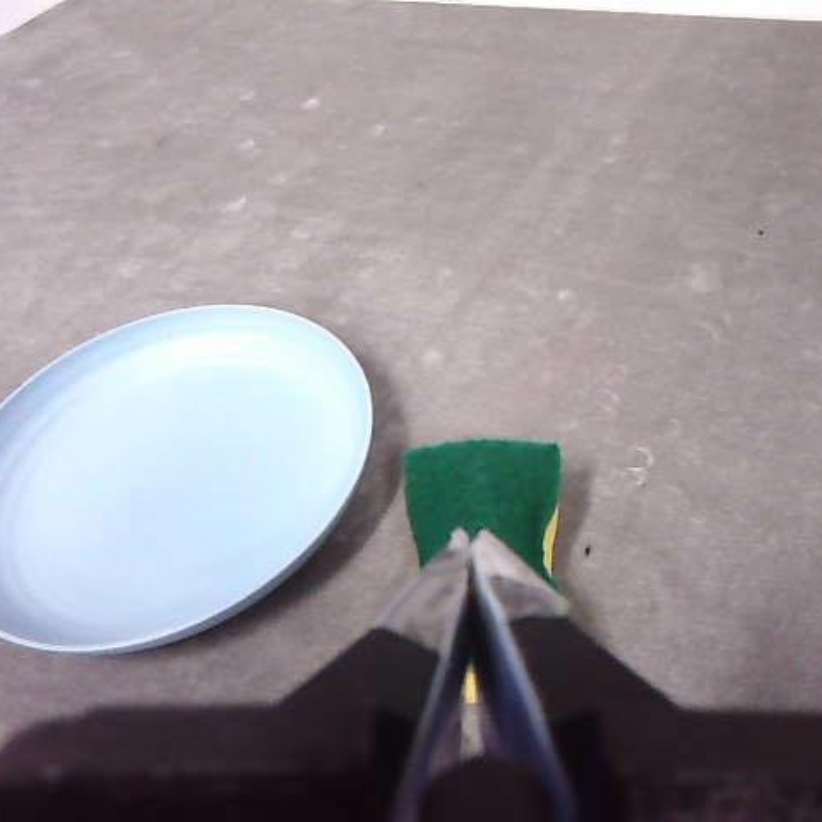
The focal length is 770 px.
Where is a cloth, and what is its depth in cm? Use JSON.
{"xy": [485, 494], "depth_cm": 30.6}
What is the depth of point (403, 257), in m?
0.47
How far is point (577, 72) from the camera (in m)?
0.60
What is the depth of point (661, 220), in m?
0.47
